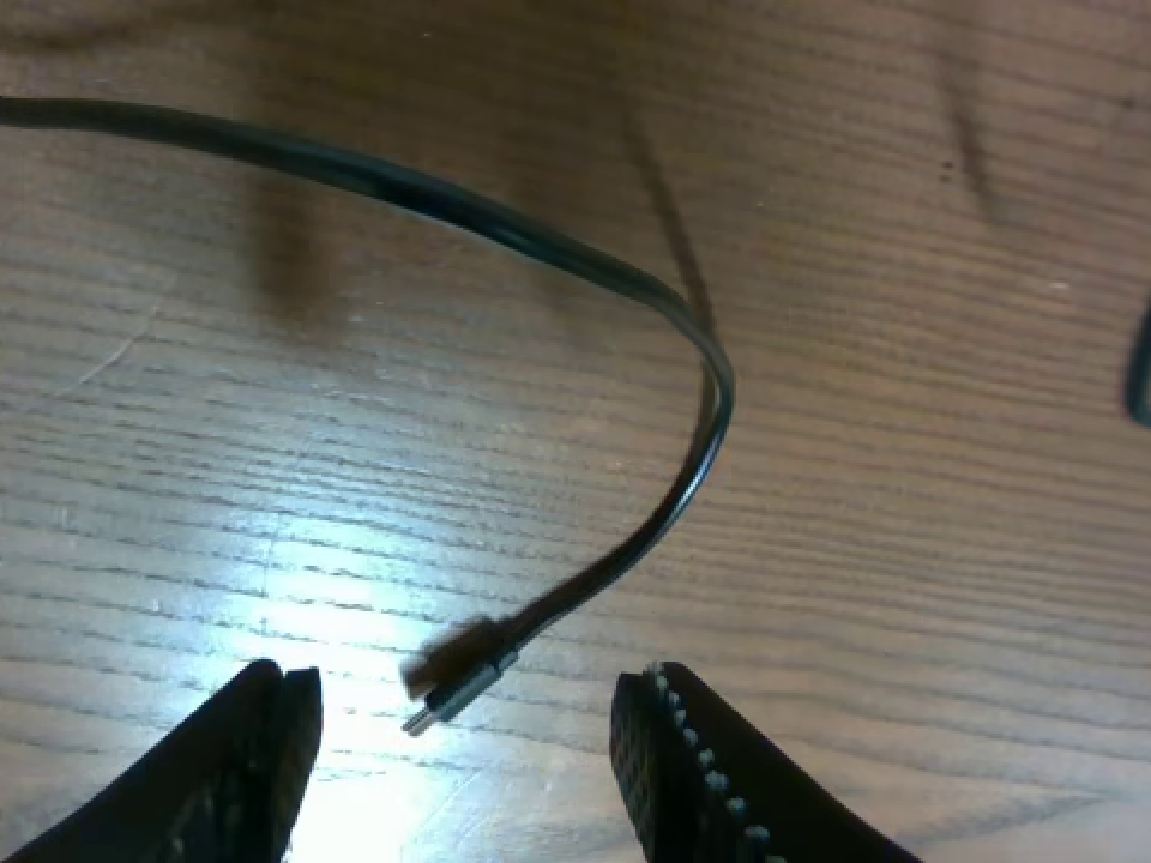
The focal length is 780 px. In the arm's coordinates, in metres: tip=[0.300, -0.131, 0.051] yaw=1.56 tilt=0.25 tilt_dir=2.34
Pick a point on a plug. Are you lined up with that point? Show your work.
Plug: at (466, 662)
Spot straight below the gripper: (407, 516)
Offset right in the image ≈ 0.011 m
Offset up in the image ≈ -0.035 m
Image right, in the arm's axes = (cos(yaw), sin(yaw)) = (cos(1.56), sin(1.56)) = (0.011, 1.000)
Image up, in the arm's axes = (-sin(yaw), cos(yaw)) = (-1.000, 0.011)
Move = offset right · image right + offset up · image up = 0.011 · (0.011, 1.000) + (-0.035) · (-1.000, 0.011) = (0.035, 0.011) m
Target = tip + move = (0.300, -0.131) + (0.035, 0.011) = (0.335, -0.120) m
Length of the move = √(0.035² + 0.011²) = 0.037 m
Lined up (within 0.02 m)? 0.037 ≥ 0.02, so no
